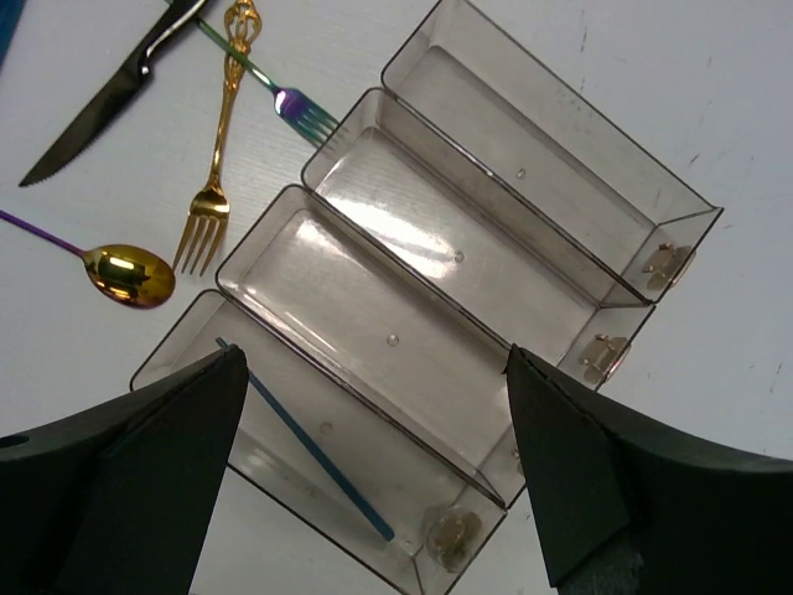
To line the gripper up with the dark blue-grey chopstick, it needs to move 5 cm left.
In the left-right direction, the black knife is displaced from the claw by 18 cm left.
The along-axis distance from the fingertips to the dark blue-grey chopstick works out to 6 cm.
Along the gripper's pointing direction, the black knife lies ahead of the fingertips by 25 cm.
